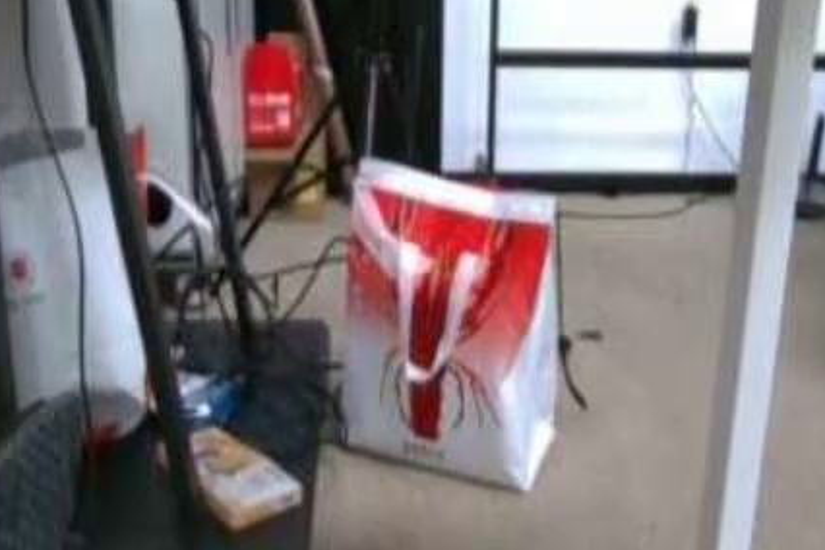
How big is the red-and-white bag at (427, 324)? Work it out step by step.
Physical span ≈ 29.4 cm
Edge pixels: (347, 322), (556, 329)
Span in the image = sqrt((556 - 347)^2 + (329 - 322)^2) = 209 px
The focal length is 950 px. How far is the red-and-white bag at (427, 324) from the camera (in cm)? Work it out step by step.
Depth = focal length * physical span / span in the image = 950 * 29.4 / 209 = 133.6 cm
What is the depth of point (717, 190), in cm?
292.9
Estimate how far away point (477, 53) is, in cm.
282.8
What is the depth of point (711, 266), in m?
2.27
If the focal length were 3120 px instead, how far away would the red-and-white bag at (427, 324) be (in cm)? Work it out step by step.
Depth = focal length * physical span / span in the image = 3120 * 29.4 / 209 = 438.9 cm
